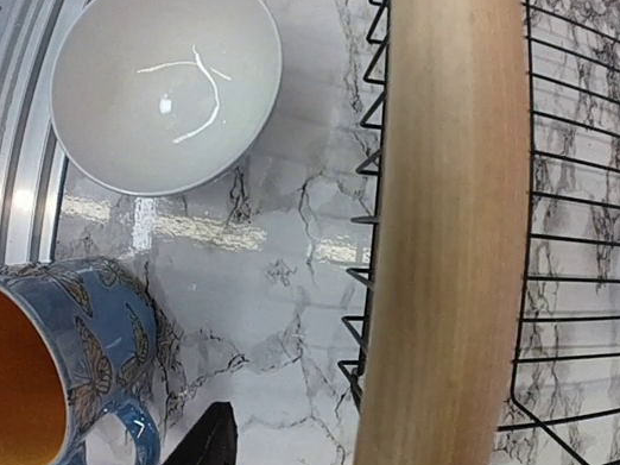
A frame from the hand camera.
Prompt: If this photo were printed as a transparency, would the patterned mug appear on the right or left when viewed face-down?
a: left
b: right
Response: b

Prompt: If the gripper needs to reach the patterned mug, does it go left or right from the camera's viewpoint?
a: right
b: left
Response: b

